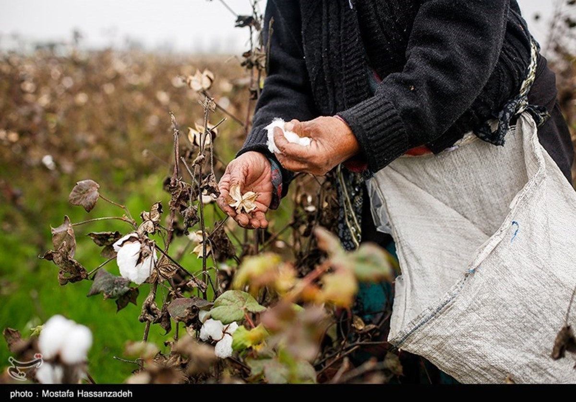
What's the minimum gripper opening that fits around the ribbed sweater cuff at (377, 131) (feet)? 0.3 ft
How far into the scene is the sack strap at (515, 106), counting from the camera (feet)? 4.5 ft
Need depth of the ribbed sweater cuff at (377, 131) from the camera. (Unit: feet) 4.1 ft
